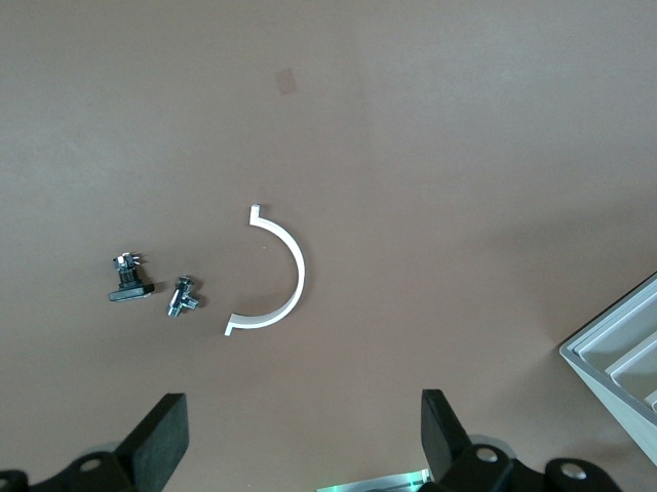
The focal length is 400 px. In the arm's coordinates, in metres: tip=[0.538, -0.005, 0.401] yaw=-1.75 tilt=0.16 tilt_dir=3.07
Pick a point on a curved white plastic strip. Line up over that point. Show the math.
Curved white plastic strip: at (238, 322)
Where the gripper would land: (318, 223)
Gap right in the picture ≈ -0.122 m
Gap up in the picture ≈ -0.141 m
Picture right, in the arm's axes = (cos(yaw), sin(yaw)) = (cos(-1.75), sin(-1.75)) = (-0.178, -0.984)
Picture up, in the arm's axes = (-sin(yaw), cos(yaw)) = (0.984, -0.178)
Move = gap right * picture right + gap up * picture up = -0.122 * (-0.178, -0.984) + (-0.141) * (0.984, -0.178) = (-0.117, 0.145) m
Target = tip + move = (0.538, -0.005) + (-0.117, 0.145) = (0.421, 0.140) m
Length of the move = sqrt((-0.117)^2 + 0.145^2) = 0.186 m
Lined up before the move (within 0.02 m)? 0.186 >= 0.02, so no
